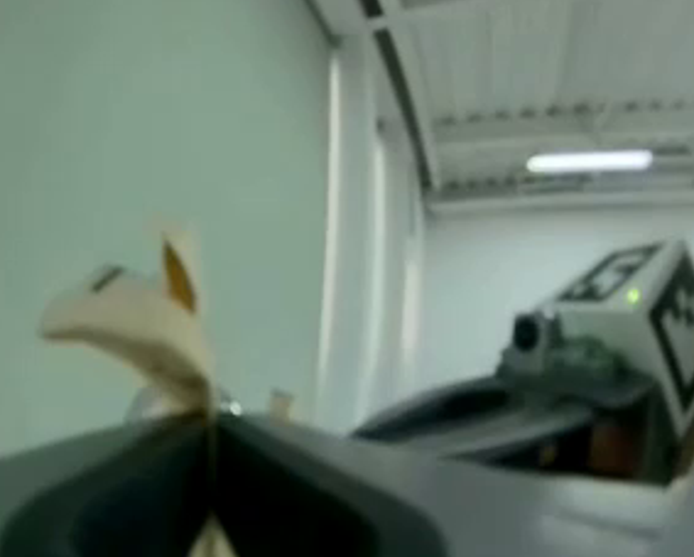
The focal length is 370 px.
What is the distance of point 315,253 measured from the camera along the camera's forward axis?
1.474 meters

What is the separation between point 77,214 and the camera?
1.432ft

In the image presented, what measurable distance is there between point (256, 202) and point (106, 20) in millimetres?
610

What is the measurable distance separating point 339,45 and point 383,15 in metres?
0.298

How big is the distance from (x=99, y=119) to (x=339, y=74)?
5.075 ft

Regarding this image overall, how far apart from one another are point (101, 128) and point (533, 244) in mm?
4614

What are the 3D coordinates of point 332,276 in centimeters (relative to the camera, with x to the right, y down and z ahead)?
(-6.1, -1.0, 164.4)

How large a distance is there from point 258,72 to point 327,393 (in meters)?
1.267

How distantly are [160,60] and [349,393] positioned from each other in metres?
1.402

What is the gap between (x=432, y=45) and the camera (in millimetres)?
2279

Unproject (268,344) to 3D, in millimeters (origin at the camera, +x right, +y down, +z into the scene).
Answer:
(-223, 200, 1090)

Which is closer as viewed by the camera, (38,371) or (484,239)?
(38,371)

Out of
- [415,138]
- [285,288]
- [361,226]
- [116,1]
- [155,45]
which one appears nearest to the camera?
[116,1]

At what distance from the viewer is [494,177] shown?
439.5 cm

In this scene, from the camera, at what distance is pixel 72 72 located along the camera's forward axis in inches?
15.74

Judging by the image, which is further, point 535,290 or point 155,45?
point 535,290

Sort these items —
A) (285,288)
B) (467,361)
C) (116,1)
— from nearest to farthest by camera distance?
1. (116,1)
2. (285,288)
3. (467,361)

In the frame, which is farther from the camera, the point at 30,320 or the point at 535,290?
the point at 535,290

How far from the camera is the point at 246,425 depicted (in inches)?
4.02

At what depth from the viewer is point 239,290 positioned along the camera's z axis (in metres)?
0.912

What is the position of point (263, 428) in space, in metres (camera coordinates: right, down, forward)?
(-0.021, 0.042, 0.101)

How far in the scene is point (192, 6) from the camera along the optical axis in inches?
26.94

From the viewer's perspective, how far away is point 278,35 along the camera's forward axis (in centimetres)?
116.2
